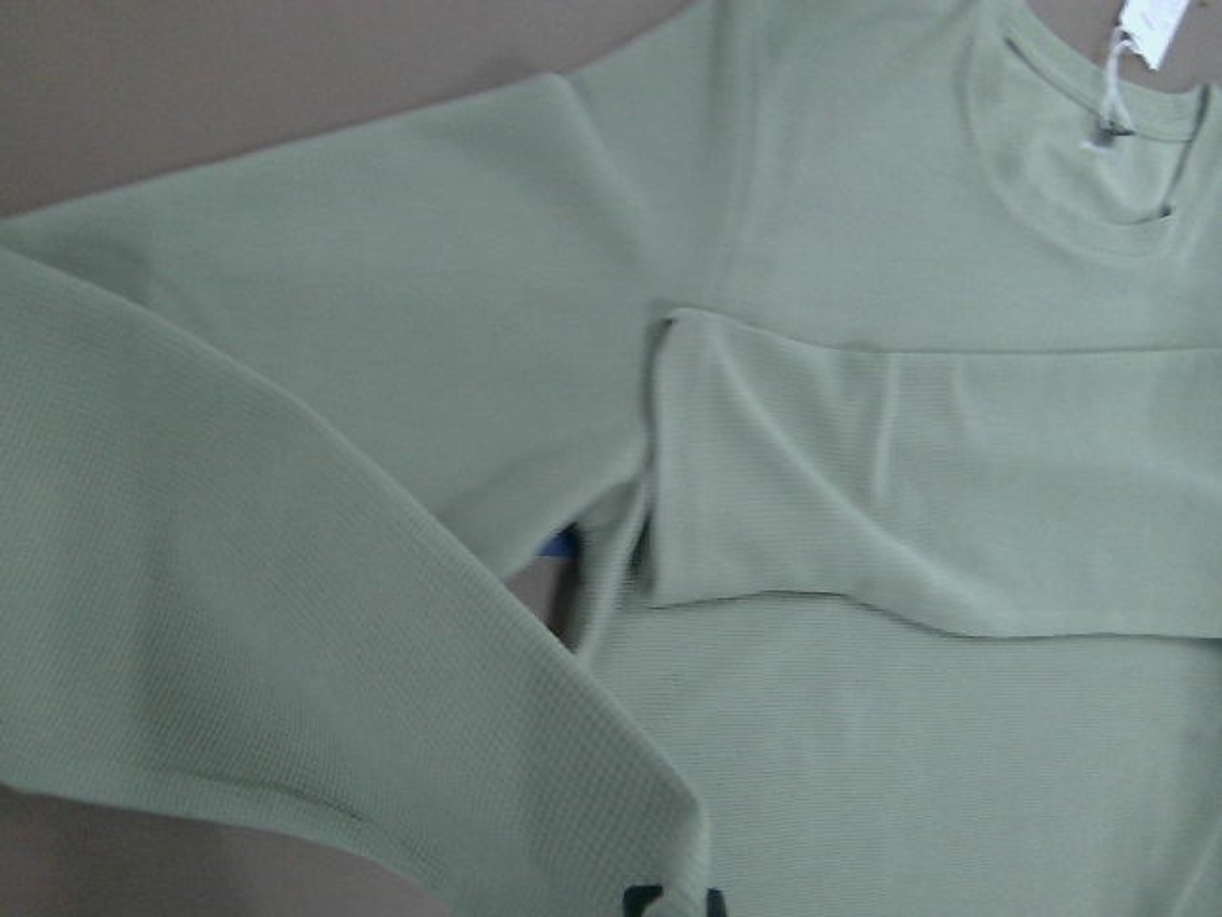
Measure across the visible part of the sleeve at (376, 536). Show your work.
True size ≈ 23.7 cm
Edge pixels: (376, 123), (376, 860)
Size in pixels = 860 − 123 = 737 px
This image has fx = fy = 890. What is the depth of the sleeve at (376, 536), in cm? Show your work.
Distance = focal length × true size / size in pixels = 890 × 23.7 / 737 = 28.6 cm
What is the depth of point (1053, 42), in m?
0.456
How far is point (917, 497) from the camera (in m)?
0.420
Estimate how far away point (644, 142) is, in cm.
35.4
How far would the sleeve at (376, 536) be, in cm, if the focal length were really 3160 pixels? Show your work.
Distance = focal length × true size / size in pixels = 3160 × 23.7 / 737 = 101.6 cm
